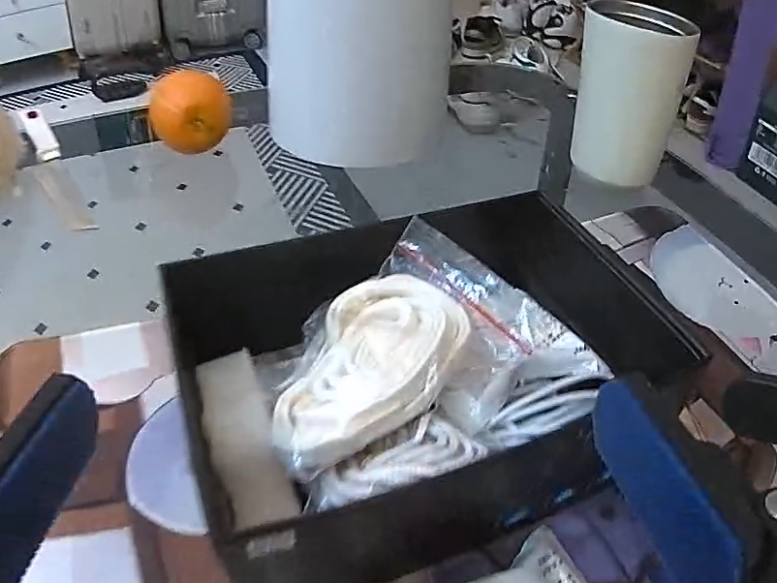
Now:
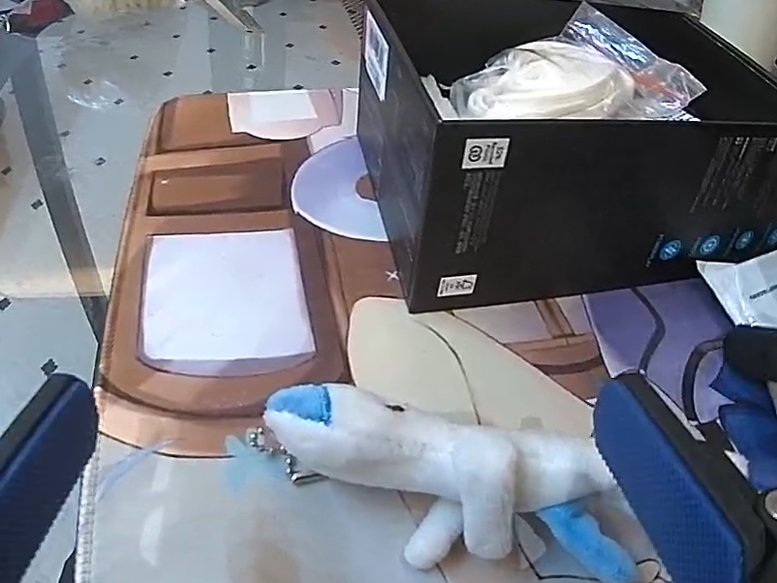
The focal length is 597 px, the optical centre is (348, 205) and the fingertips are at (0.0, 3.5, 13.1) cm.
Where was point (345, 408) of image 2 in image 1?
out of view
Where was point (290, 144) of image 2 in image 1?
[122, 410]
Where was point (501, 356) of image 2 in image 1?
out of view
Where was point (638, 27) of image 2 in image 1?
[477, 238]
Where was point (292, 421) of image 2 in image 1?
out of view
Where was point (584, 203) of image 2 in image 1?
[397, 536]
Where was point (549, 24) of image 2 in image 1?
[372, 259]
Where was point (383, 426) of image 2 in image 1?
out of view
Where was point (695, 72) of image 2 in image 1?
[540, 298]
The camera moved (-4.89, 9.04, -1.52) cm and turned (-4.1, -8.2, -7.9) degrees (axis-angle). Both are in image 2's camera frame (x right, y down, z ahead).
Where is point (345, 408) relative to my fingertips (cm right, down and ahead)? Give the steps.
Match in image 1: out of view, so can't triangulate
Depth by eye ≈ 12.6 cm
Right of the camera ≈ -0.1 cm
Down from the camera ≈ 4.5 cm
From the fingertips = (right, down, depth) − fingertips = (-0.1, 4.5, 12.6) − (0.0, 3.5, 13.1) = (-0.1, 1.0, -0.5) cm
Is that point where the fingertips would close? yes
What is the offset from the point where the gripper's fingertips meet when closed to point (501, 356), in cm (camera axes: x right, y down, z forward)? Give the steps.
Match in image 1: out of view, so can't triangulate
Depth by eye ≈ 18.4 cm
Right of the camera ≈ 4.9 cm
Down from the camera ≈ 4.9 cm
From the fingertips = (right, down, depth) − fingertips = (4.9, 4.9, 18.4) − (0.0, 3.5, 13.1) = (4.9, 1.4, 5.3) cm
Is that point where the fingertips would close? no
